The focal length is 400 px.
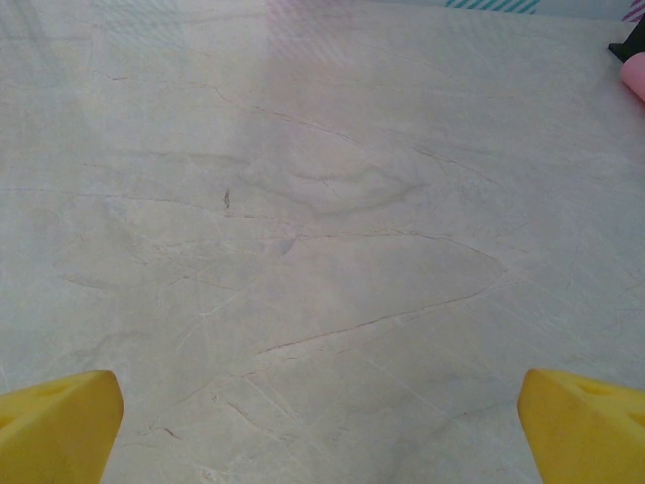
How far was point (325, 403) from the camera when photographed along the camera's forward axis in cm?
14.3

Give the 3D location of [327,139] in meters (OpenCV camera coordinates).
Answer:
(0.006, -0.061, 0.235)

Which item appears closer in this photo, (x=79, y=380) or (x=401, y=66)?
(x=79, y=380)

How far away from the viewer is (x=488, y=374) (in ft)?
0.501

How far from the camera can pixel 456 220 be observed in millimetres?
201

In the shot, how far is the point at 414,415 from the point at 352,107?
18.9 cm

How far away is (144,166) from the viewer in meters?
0.212

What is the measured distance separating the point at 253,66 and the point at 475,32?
0.645 ft

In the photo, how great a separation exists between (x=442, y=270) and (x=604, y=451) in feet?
0.384

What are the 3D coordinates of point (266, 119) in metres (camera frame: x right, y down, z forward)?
(-0.031, -0.076, 0.243)

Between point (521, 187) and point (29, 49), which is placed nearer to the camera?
point (521, 187)

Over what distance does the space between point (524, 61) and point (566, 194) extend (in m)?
0.151

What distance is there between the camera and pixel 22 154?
0.696 feet

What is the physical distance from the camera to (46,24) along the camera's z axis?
0.991 feet

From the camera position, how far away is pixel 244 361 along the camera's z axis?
0.151 m

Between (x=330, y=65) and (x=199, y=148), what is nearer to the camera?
(x=199, y=148)

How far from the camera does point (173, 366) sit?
0.148 m

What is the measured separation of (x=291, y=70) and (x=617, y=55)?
26.7cm

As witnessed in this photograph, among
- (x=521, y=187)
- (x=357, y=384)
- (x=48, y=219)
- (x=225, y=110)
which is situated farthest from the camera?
(x=225, y=110)

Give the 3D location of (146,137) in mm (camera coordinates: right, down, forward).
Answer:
(-98, -61, 227)

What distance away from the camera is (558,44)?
33.1 centimetres

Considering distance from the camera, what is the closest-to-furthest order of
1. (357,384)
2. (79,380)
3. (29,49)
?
(79,380) → (357,384) → (29,49)

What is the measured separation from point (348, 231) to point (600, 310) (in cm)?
11.8
